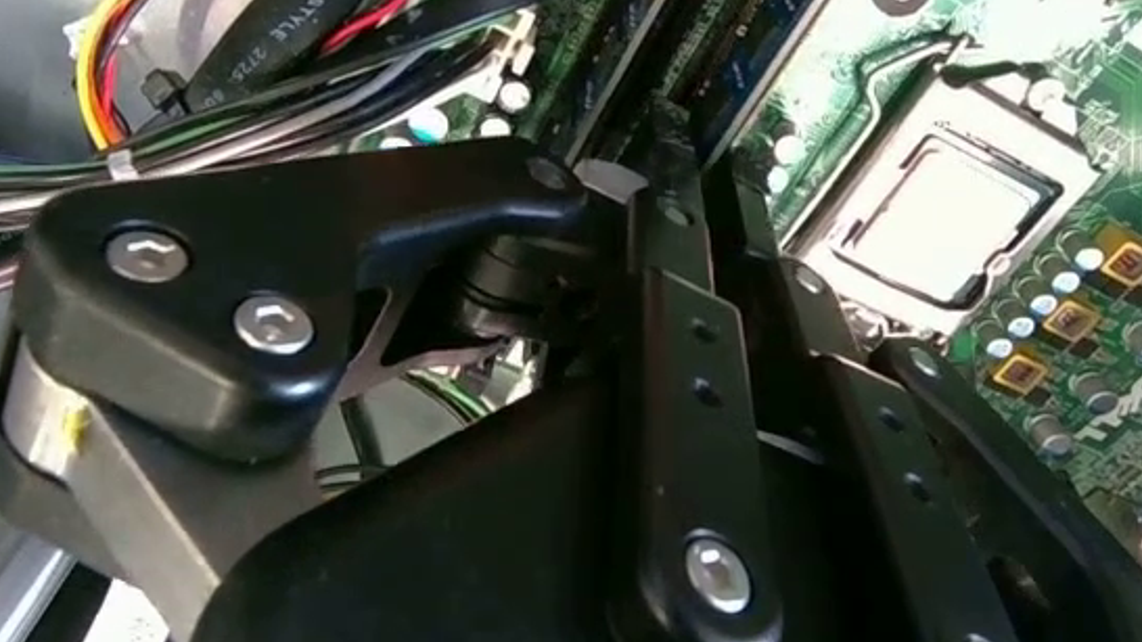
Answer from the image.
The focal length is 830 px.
### Determine whether the processor socket near (963,178) is narrower than 3 centimetres.
No

